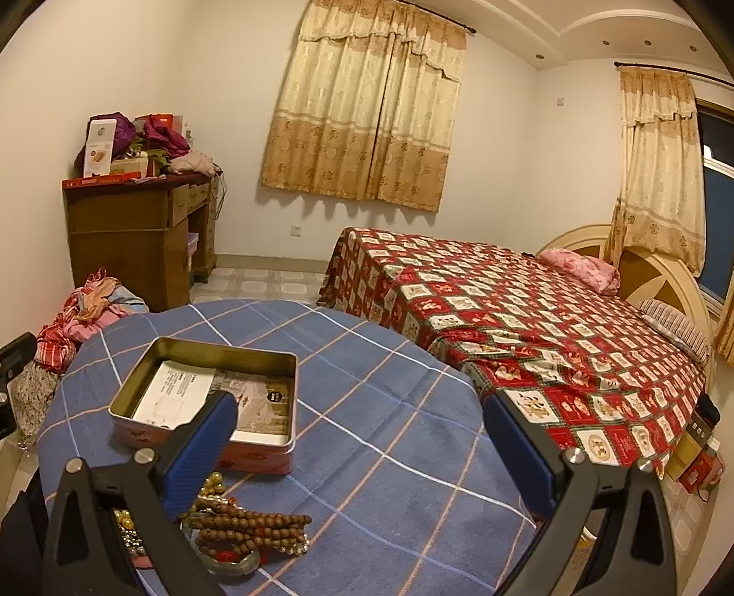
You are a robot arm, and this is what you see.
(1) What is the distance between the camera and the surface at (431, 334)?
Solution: ~65.1cm.
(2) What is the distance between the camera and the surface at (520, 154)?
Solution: ~252.0cm.
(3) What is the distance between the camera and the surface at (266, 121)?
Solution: ~187.1cm.
